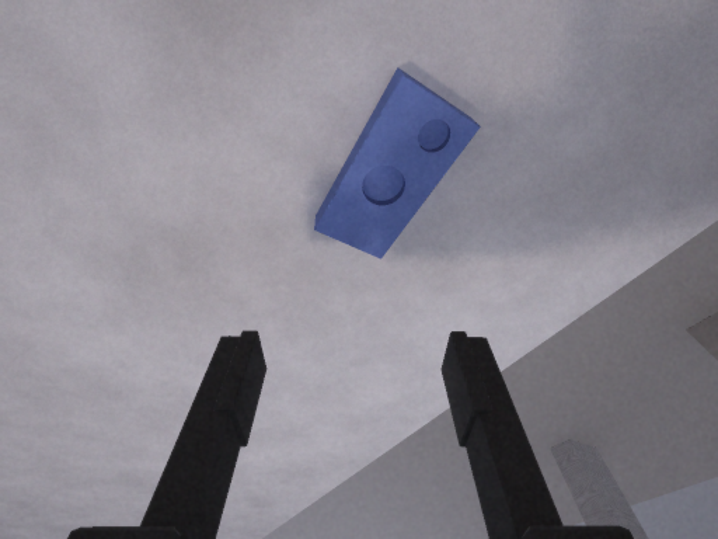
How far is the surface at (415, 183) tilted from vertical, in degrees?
90 deg.

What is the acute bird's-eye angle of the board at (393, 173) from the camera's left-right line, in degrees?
60 deg.

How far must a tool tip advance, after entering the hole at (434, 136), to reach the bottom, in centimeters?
0.4 cm.

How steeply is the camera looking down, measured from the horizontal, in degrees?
51 deg.

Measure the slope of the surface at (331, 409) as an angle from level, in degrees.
0 deg.

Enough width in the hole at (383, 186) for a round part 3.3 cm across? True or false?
False.

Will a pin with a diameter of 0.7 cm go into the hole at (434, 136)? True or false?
True.

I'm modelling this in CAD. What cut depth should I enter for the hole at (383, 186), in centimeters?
0.5 cm.

